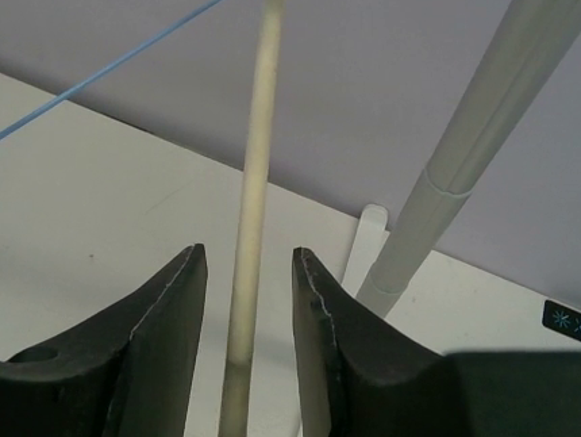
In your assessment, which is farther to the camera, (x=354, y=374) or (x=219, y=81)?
(x=219, y=81)

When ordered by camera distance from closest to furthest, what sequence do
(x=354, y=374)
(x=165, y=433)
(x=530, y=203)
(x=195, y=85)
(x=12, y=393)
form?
(x=12, y=393), (x=354, y=374), (x=165, y=433), (x=530, y=203), (x=195, y=85)

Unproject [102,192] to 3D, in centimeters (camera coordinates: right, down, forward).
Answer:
(-21.5, -2.9, 59.5)

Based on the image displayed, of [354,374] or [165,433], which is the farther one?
[165,433]

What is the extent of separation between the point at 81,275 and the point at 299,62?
1.021ft

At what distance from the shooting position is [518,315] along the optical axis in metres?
0.597

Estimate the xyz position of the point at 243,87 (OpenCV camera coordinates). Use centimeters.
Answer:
(-4.7, -13.3, 53.1)

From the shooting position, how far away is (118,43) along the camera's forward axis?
21.41 inches

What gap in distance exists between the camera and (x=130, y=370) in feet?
0.231

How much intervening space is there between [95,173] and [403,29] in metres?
0.383

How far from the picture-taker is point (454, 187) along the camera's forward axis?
0.207 meters

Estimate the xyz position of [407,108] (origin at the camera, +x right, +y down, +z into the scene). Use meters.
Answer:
(0.105, -0.099, 0.477)

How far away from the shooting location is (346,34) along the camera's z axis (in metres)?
0.433

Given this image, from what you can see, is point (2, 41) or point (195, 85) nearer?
point (195, 85)

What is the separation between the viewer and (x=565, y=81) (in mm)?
388

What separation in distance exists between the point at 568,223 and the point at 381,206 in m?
0.189

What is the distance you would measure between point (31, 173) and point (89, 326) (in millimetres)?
575

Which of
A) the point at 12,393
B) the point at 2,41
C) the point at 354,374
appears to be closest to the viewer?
the point at 12,393

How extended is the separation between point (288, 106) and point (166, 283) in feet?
1.439

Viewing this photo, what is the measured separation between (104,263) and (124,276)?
0.027 metres

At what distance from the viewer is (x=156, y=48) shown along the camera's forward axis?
52.9 cm

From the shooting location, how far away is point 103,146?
24.56 inches

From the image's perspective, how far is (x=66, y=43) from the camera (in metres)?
0.576
